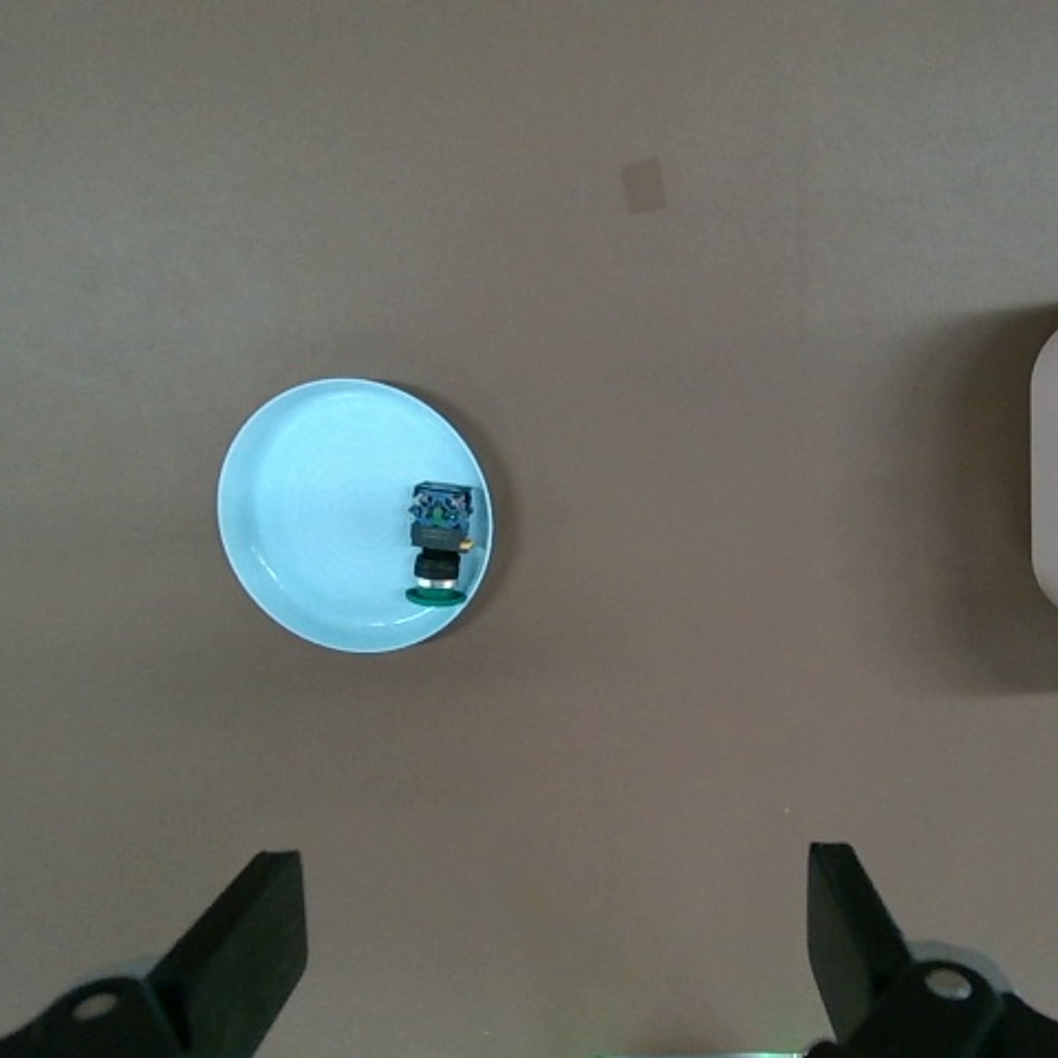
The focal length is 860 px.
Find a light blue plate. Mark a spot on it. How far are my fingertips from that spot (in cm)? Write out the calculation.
Where the fingertips would meet: pixel (561, 861), depth ≈ 16.4 cm
Light blue plate: pixel (322, 468), depth ≈ 57.4 cm
Forward = object depth − fingertip depth = 57.4 − 16.4 = 41.0 cm
Right of the fingertips ≈ -18.6 cm
Down from the fingertips ≈ -10.9 cm
Total distance = √(forward² + right² + down²) = √(41.0² + (-18.6)² + (-10.9)²) = 46.3 cm
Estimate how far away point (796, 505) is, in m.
0.56
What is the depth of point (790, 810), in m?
0.61
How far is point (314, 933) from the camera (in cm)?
66.2
